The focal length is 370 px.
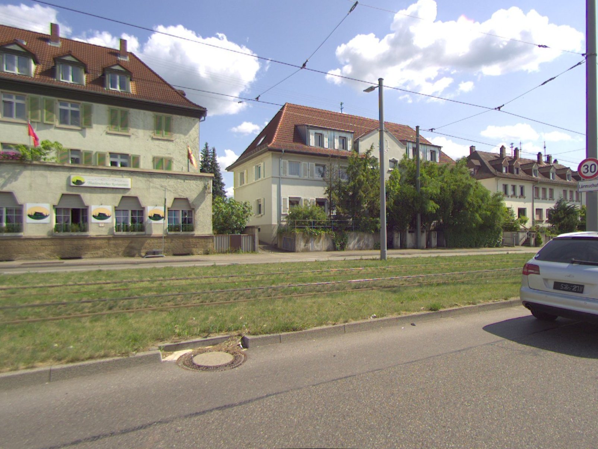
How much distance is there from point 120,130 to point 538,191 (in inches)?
2066

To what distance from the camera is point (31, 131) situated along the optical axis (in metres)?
20.7

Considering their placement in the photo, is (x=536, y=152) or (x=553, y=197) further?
(x=536, y=152)

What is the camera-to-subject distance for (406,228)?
3286 cm

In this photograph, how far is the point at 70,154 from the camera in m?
25.2

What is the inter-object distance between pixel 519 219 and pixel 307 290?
50.1 m

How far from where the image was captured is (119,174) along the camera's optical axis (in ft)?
72.8

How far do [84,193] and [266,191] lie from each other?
564 inches

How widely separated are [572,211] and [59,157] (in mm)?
57476

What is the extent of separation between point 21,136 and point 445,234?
3387cm

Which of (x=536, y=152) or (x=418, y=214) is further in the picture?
(x=536, y=152)

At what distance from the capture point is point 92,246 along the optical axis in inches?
850

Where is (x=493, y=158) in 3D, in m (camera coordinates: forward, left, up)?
(48.71, -26.41, 8.67)

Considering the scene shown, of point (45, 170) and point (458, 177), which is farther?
point (458, 177)

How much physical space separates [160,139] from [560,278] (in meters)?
27.4

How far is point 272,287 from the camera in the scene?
8.83 meters

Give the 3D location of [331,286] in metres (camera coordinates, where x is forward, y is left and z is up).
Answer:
(8.99, -0.80, -1.45)

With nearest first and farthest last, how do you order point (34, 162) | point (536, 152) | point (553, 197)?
point (34, 162)
point (553, 197)
point (536, 152)

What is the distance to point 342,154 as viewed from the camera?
34.5 meters

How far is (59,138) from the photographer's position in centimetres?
2482

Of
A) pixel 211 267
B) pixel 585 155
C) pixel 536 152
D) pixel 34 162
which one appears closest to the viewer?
pixel 585 155

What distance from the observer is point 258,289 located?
27.9 feet

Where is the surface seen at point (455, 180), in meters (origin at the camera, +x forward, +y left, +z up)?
(33.09, -14.34, 3.89)
